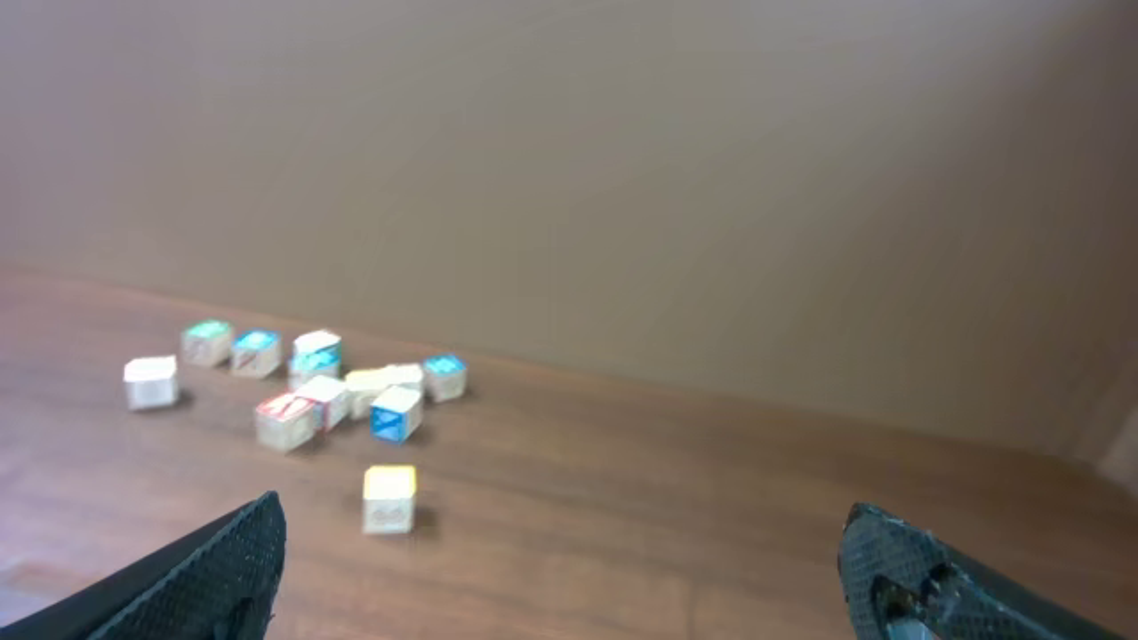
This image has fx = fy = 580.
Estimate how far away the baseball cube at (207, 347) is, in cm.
55.4
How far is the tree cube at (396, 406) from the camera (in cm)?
47.5
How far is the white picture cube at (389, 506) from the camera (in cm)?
36.9
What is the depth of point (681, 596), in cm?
36.3
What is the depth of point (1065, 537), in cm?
49.0
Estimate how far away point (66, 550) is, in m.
0.32
